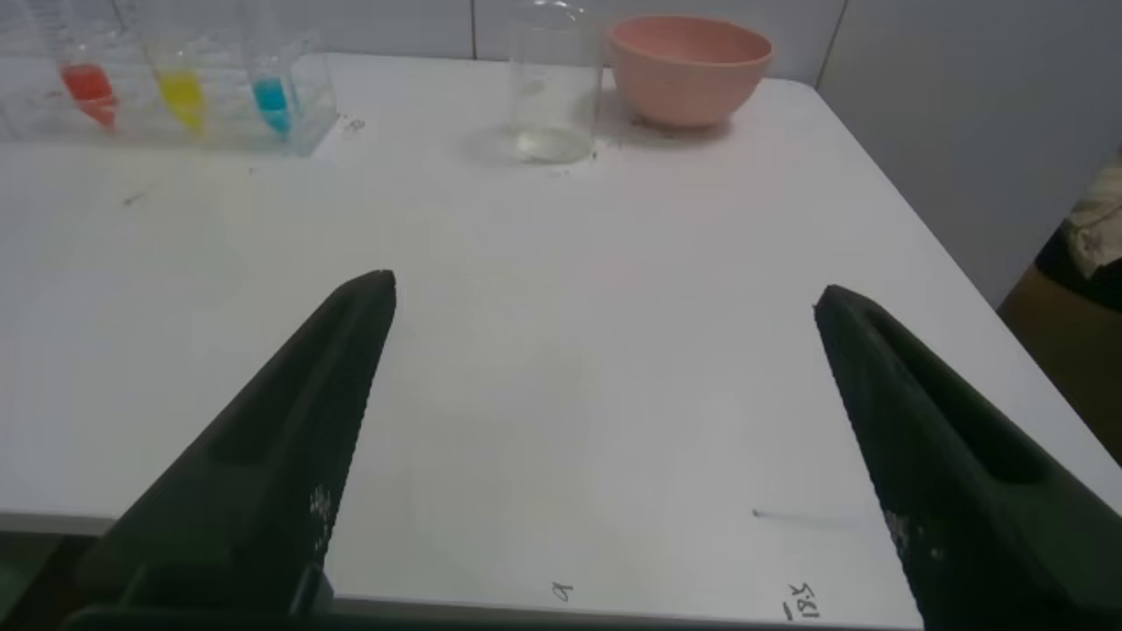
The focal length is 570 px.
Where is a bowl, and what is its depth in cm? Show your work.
Location: (707, 88)
Edge pixels: (614, 71), (765, 71)
Span in pixels = 765 − 614 = 151 px
Actual span ≈ 12.7 cm
Distance from the camera = focal length × actual span ÷ span in pixels = 570 × 12.7 ÷ 151 = 47.9 cm
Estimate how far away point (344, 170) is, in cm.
45.0
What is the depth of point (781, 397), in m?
0.29
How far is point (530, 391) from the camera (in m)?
0.29
